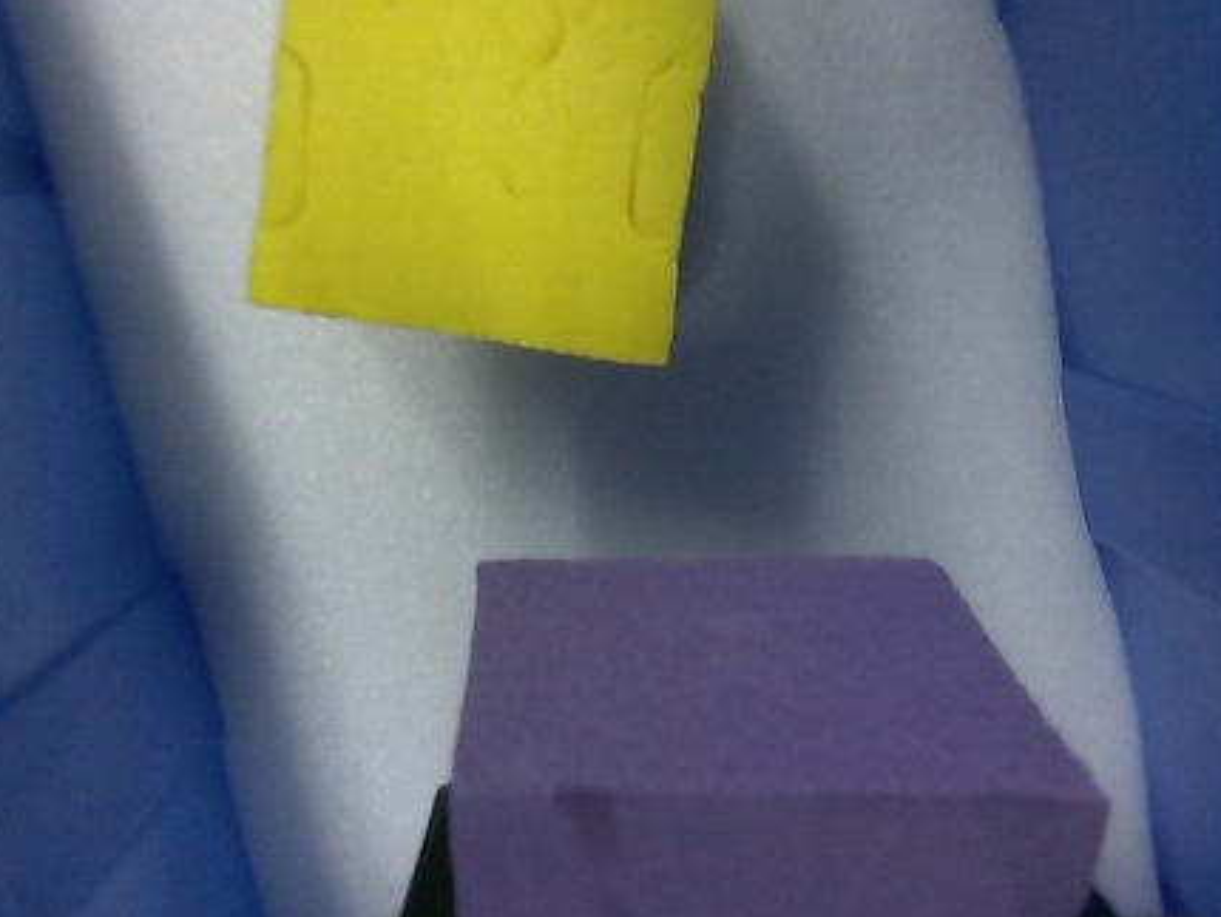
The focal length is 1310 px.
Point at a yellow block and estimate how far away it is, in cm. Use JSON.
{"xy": [492, 61], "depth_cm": 17.5}
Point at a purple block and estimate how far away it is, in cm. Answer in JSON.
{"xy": [770, 819], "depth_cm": 11.4}
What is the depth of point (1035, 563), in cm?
24.8
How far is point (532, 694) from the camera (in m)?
0.129
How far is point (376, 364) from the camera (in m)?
0.243
